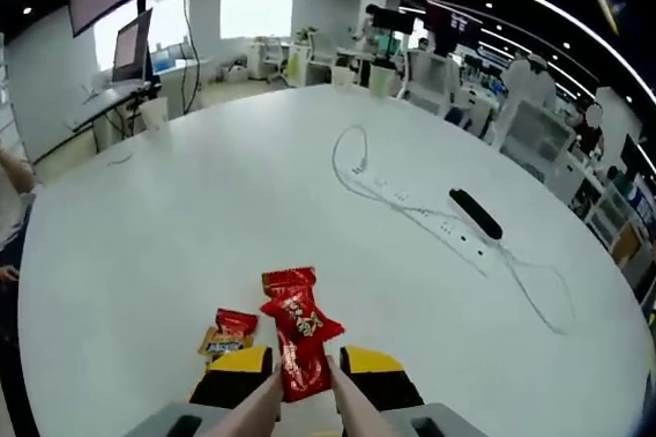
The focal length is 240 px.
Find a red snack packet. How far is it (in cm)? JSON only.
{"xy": [275, 282], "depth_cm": 15.6}
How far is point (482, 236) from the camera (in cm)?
30.0
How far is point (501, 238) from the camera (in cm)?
30.0
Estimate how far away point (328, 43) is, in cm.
270.9
